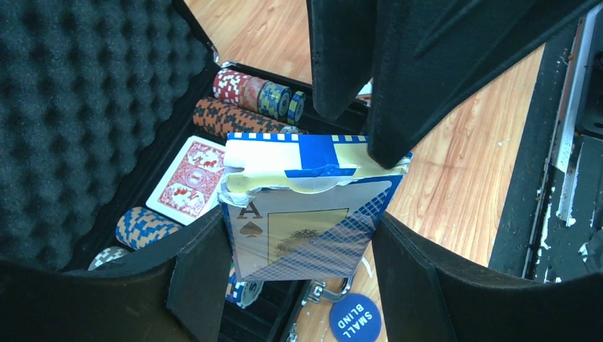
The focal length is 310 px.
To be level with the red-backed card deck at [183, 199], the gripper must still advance 101 millimeters.
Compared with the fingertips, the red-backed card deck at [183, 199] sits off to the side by 130 millimeters left.
